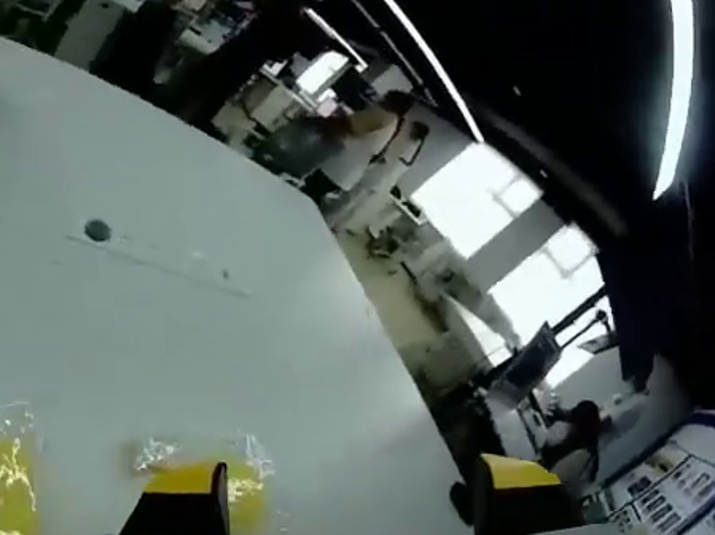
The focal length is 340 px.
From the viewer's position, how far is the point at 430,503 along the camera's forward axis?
469mm

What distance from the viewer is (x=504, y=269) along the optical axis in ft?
15.26

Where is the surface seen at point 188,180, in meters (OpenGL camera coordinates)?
(-0.338, 0.184, -0.607)

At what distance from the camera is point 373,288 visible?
3.70m

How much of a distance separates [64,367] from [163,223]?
0.988 ft

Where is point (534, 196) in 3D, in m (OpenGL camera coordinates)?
(2.774, 1.185, -4.731)

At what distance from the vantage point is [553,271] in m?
4.26

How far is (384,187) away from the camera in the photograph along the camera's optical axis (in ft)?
11.67

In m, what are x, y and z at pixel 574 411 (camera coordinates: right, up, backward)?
(1.176, -0.732, -1.411)

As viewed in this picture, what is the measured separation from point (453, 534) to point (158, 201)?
77.5cm

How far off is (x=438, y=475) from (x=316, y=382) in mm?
330

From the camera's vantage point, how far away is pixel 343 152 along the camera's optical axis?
214.8cm

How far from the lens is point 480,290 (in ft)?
15.22

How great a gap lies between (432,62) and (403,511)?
4.89 metres

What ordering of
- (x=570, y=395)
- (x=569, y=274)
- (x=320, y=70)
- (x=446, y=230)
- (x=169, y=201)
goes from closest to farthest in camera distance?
(x=169, y=201), (x=570, y=395), (x=569, y=274), (x=446, y=230), (x=320, y=70)

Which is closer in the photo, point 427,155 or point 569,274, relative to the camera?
point 569,274

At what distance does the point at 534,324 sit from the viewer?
417.2 centimetres

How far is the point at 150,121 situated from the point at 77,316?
0.61m

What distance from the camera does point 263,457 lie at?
314mm

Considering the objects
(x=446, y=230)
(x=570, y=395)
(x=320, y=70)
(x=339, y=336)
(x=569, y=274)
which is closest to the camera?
(x=339, y=336)

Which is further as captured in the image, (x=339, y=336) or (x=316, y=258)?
(x=316, y=258)

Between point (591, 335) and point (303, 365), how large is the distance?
1.69m

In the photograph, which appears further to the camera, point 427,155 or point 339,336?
point 427,155
